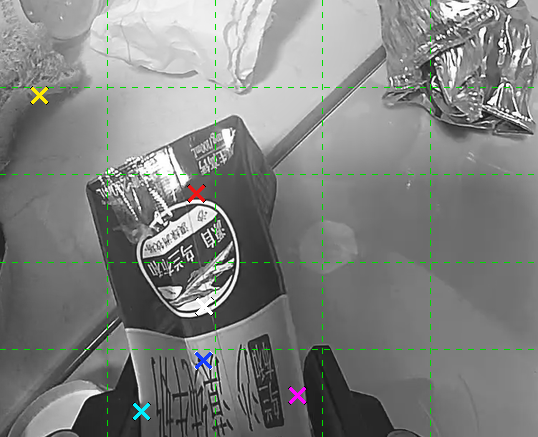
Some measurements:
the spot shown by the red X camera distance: 9.4 centimeters
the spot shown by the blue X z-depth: 8.7 centimeters
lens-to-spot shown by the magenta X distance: 8.3 centimeters
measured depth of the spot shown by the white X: 9.0 centimeters
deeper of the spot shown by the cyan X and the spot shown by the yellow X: The spot shown by the yellow X
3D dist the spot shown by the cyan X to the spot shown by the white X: 2.6 centimeters
